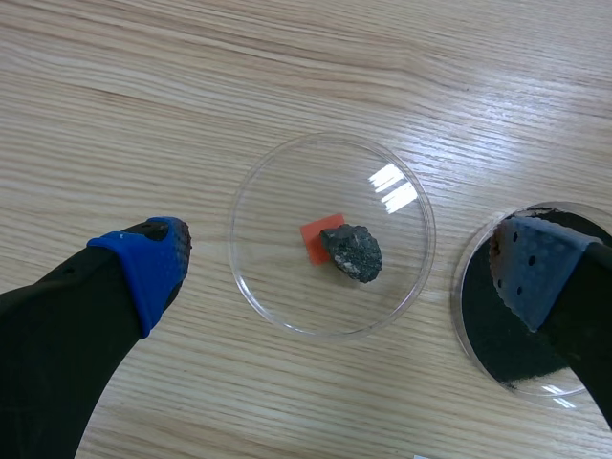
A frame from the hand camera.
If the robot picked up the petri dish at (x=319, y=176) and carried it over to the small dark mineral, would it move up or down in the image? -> Down.
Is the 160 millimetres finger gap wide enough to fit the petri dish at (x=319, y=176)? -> Yep.
